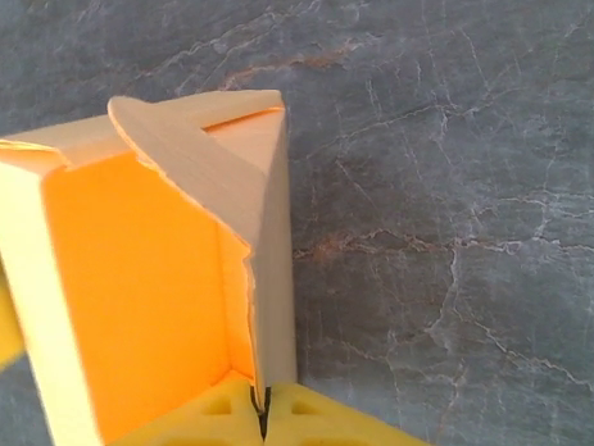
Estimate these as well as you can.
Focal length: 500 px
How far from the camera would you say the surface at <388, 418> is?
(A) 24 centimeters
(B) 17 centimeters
A

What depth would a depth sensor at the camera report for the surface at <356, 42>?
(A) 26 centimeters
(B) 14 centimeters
A

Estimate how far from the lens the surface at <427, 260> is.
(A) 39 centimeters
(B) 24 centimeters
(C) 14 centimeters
B

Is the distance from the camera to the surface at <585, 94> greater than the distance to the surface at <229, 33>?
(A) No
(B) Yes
A

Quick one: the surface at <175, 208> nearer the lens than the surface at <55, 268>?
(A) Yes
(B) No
B

